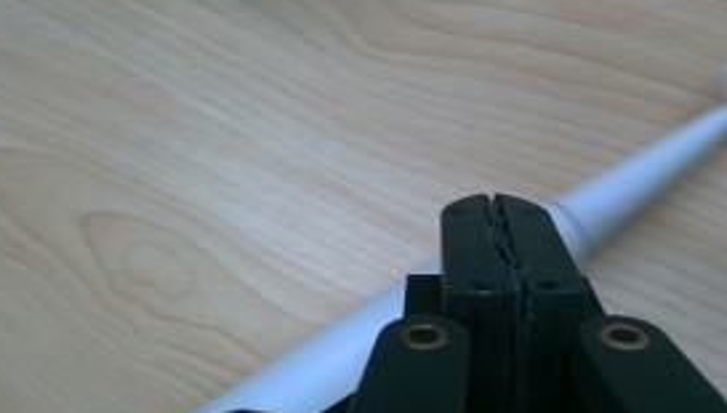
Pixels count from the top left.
1. From this vantage point, how far off is the point @ (x=621, y=198)? [millimetres] Answer in JSON.
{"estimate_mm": 147}
2. Is the spot at (x=78, y=369) farther from the camera than the spot at (x=491, y=233)? Answer in JSON.
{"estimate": true}
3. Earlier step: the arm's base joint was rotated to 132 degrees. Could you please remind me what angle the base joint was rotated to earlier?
132 degrees
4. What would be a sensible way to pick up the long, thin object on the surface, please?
Grip gently across its narrow width
5. How far would I have to move to get from the spot at (x=115, y=129) to the point @ (x=621, y=198) in a straight line? [millimetres] Answer in JSON.
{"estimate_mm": 158}
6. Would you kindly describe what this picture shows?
A closed black gripper is positioned above a long, pale, slender object lying diagonally on a light wood-grain surface.
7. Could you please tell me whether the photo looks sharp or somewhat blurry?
Somewhat blurry
